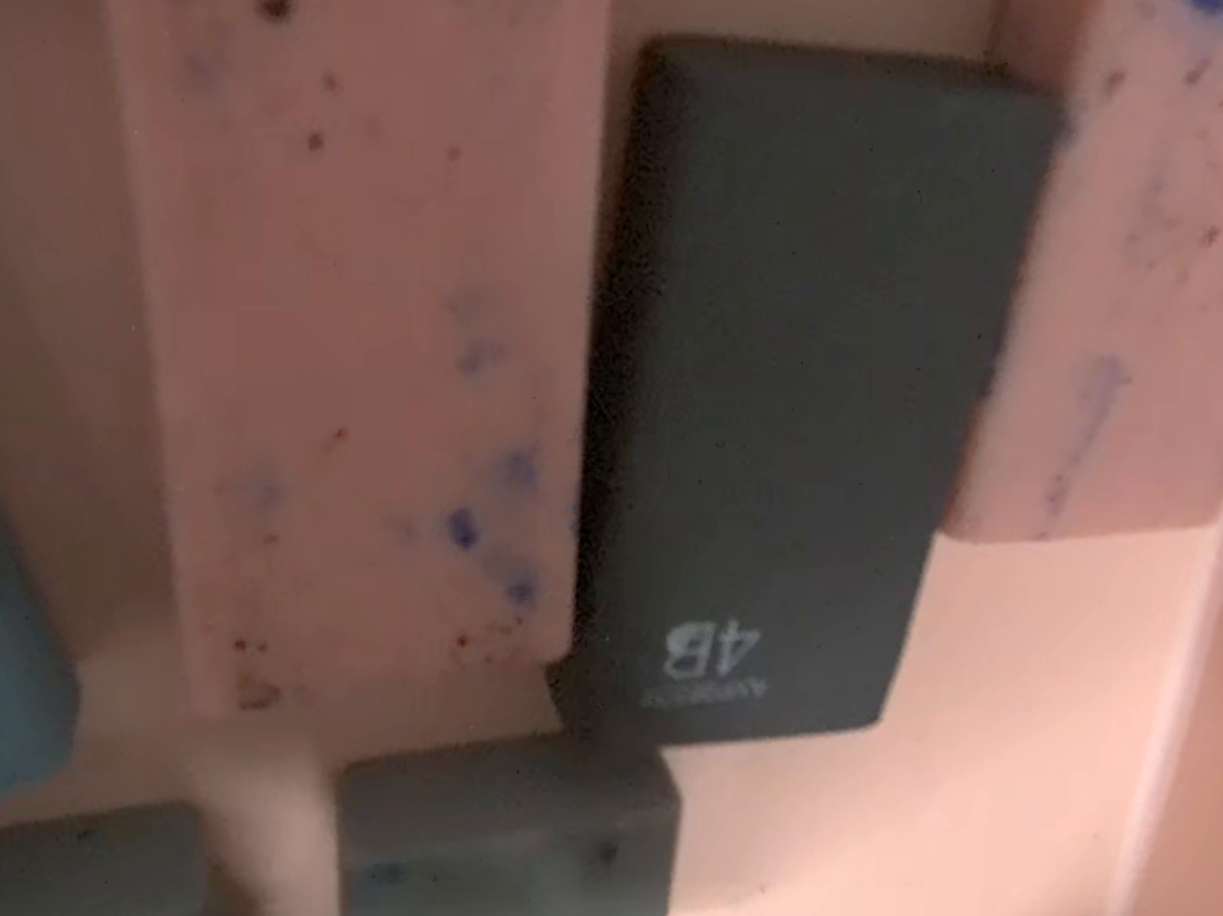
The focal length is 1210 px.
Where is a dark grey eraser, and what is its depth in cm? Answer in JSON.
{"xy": [828, 187], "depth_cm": 6.9}
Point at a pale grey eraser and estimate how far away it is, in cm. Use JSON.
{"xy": [505, 846], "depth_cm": 8.4}
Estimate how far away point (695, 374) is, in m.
0.07
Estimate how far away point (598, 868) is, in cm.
8.6
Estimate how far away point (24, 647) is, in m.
0.07
